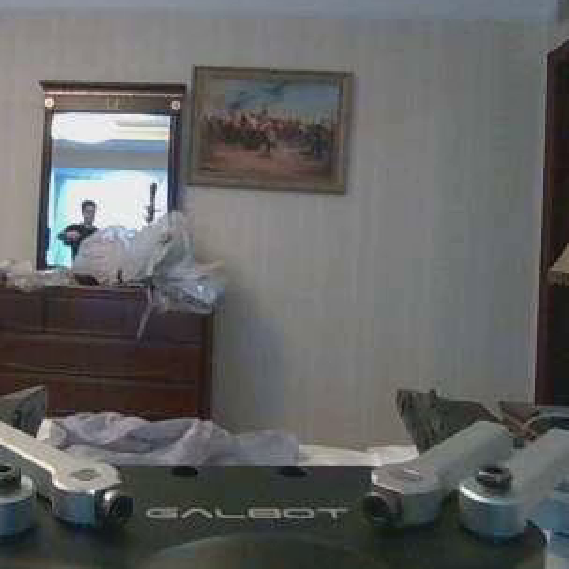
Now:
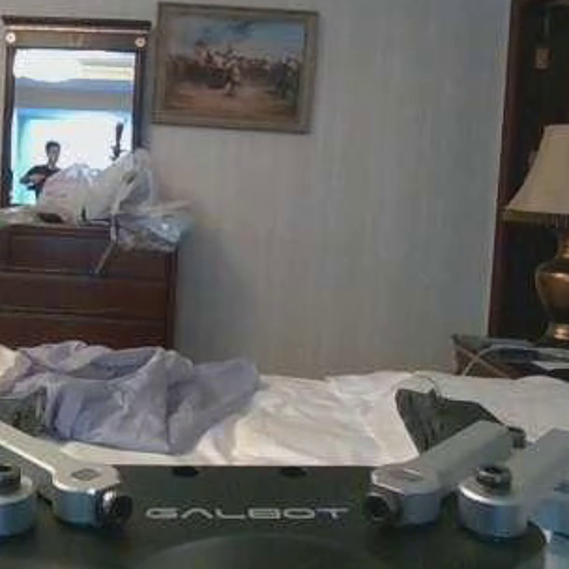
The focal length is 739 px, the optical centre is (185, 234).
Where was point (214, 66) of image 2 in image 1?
[249, 128]
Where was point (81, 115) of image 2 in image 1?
[118, 174]
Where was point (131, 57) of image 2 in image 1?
[167, 119]
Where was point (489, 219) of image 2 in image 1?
[532, 282]
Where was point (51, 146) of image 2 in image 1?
[87, 206]
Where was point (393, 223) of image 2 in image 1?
[433, 284]
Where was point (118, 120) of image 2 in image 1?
[154, 180]
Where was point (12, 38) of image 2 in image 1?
[51, 103]
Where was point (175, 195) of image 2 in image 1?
[210, 257]
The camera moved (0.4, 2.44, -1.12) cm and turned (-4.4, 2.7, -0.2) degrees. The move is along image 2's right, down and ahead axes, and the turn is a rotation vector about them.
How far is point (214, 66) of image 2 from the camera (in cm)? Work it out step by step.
Match in image 1: (249, 128)
Lens distortion: small
With the camera's turn undone = (249, 128) rotated by (4.4, -2.7, 0.2) degrees = (215, 70)
Shift in y = 70 − 66 = 4 px, too small to triangulate
Depth ≈ 368.0 cm
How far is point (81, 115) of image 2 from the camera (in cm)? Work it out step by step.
Match in image 1: (118, 174)
Lens distortion: small
With the camera's turn undone = (118, 174) rotated by (4.4, -2.7, 0.2) degrees = (82, 116)
Shift in x = 82 − 81 = 1 px, too small to triangulate
Depth ≈ 368.4 cm
